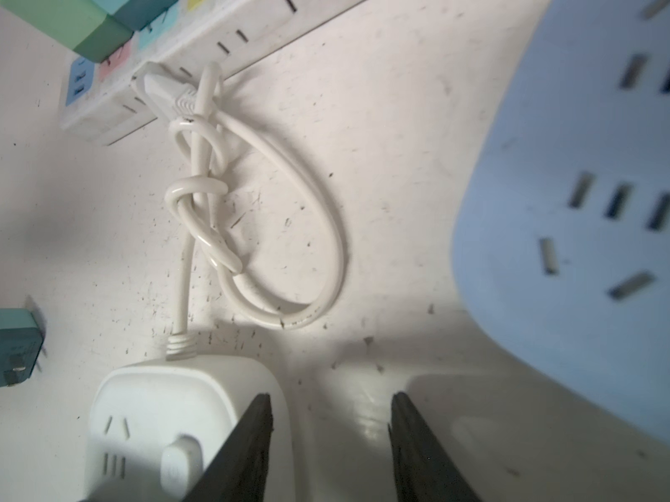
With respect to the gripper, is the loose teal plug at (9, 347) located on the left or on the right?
left
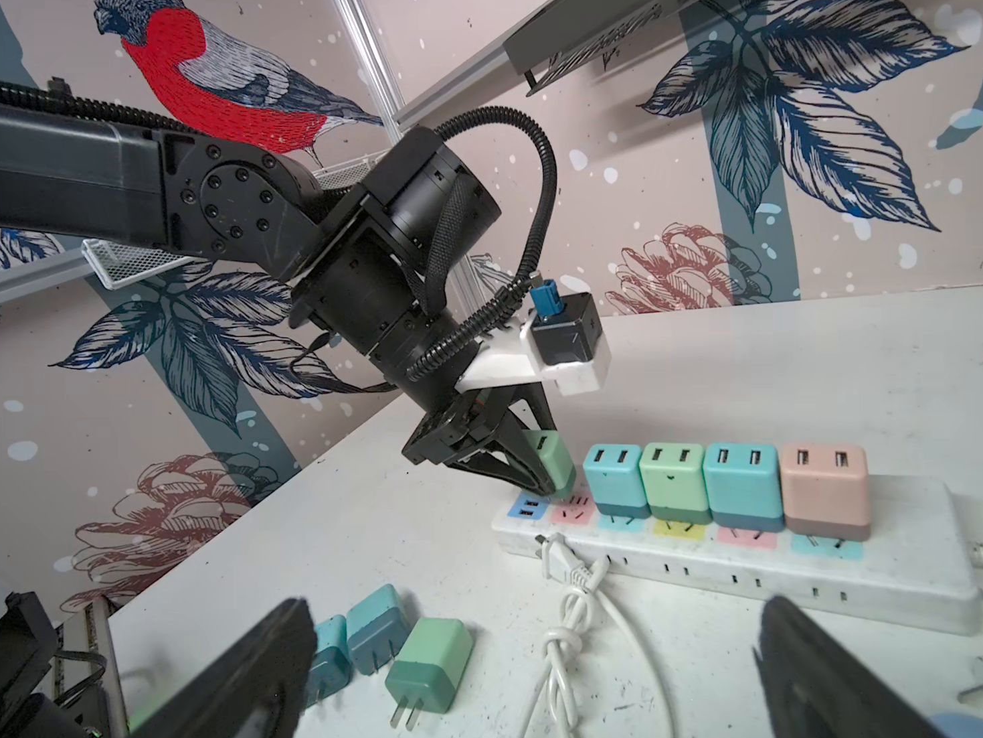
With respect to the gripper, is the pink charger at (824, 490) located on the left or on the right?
right
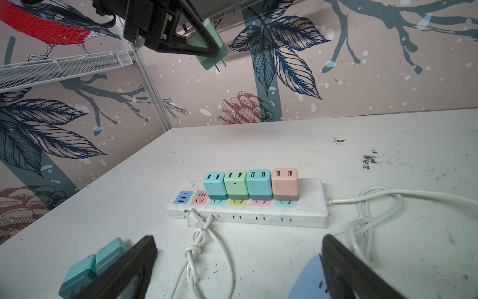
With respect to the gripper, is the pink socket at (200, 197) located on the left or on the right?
left
